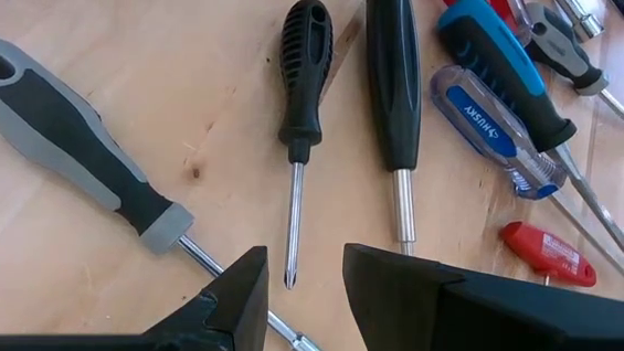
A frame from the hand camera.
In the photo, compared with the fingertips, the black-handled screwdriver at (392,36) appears higher.
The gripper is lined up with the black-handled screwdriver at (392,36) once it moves 2.3 inches to the right and 2.9 inches up.
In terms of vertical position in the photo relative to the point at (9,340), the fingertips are further up.
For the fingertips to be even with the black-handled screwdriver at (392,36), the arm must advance 5.1 inches.
